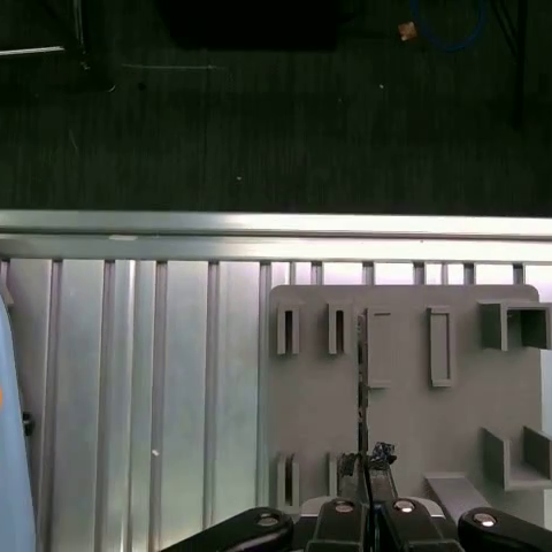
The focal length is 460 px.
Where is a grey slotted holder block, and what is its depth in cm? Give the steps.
Pixel: (442, 388)
Edges: (267, 403), (541, 403)
Apparent span = 541 - 267 = 274 px
Physical span ~ 20.8 cm
Distance = focal length * physical span / apparent span = 460 * 20.8 / 274 = 34.9 cm
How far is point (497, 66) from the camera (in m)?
1.221
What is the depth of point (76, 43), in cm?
104.4
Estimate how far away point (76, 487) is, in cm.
33.6
